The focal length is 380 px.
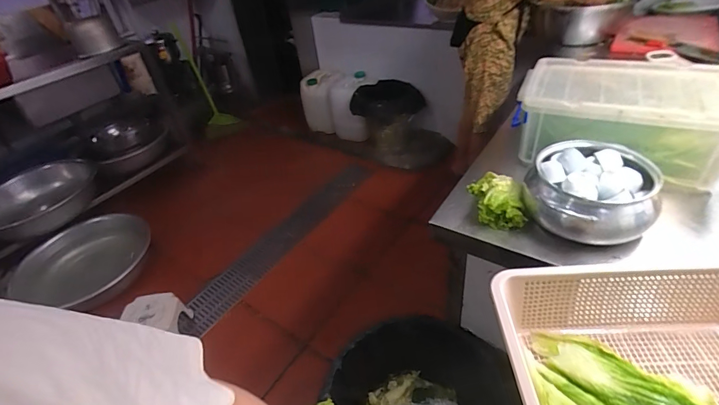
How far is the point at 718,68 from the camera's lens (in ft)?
2.414

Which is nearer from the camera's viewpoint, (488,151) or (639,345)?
(639,345)

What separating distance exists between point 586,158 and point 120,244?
196.9 cm

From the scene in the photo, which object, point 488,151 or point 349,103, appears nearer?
point 488,151

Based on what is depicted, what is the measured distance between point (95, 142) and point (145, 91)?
498mm

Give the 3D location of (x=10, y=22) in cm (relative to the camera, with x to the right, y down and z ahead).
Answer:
(-161.7, -83.2, 173.6)

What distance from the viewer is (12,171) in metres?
1.758

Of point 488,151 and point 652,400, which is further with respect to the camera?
point 488,151

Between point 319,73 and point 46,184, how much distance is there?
1.507m

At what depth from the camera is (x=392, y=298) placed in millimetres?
1557

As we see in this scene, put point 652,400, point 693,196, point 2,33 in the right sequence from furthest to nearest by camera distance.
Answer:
point 2,33 → point 693,196 → point 652,400

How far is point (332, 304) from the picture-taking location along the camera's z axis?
1.606 m

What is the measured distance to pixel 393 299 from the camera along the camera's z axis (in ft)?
5.072

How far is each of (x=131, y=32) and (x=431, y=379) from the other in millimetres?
2346

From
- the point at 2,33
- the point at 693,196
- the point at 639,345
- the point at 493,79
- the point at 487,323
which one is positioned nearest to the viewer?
the point at 639,345

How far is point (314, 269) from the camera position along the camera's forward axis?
1.749 m

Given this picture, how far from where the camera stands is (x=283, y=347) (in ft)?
4.857

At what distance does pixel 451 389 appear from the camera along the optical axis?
104.9cm

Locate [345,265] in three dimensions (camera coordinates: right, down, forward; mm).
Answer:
(-66, 293, 1739)

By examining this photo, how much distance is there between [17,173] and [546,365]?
2.268 metres

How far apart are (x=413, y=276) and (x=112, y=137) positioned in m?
1.713

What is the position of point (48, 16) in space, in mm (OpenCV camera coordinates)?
(-1437, -858, 1732)

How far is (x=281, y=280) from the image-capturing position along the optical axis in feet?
5.663
